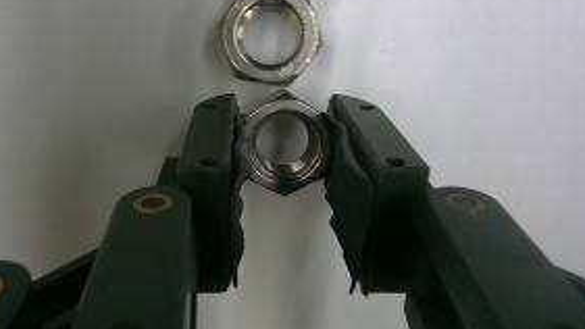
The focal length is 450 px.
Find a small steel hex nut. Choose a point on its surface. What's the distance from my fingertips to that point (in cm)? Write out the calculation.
Where the fingertips would meet: pixel (273, 132), depth ~ 10.8 cm
Small steel hex nut: pixel (280, 178), depth ~ 9.6 cm
Forward = object depth - fingertip depth = 9.6 - 10.8 = -1.2 cm
Right of the fingertips ~ 0.1 cm
Down from the fingertips ~ 1.0 cm
Distance = sqrt(forward**2 + right**2 + down**2) = sqrt((-1.2)**2 + 0.1**2 + 1.0**2) = 1.6 cm
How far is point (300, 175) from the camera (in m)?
0.097
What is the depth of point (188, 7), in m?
0.110
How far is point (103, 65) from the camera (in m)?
0.112
